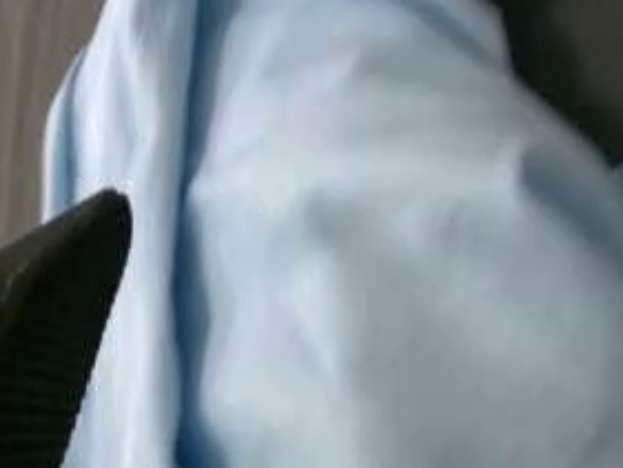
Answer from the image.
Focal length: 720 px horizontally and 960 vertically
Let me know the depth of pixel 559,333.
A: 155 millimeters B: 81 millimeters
A
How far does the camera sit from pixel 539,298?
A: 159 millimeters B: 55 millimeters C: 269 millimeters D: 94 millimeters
A
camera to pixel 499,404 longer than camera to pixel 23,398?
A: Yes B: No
A
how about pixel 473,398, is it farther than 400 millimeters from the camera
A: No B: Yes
A
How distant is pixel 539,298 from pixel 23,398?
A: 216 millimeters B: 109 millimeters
B
